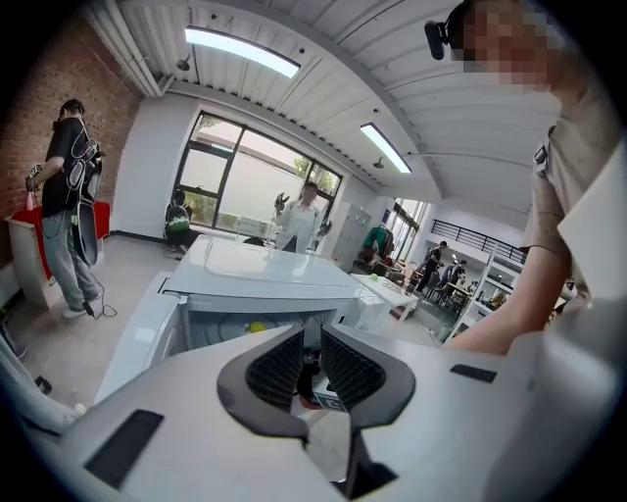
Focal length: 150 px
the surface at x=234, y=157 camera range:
2.40 metres.
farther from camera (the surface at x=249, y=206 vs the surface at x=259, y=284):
The surface at x=249, y=206.
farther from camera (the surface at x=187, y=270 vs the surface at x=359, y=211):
The surface at x=359, y=211.
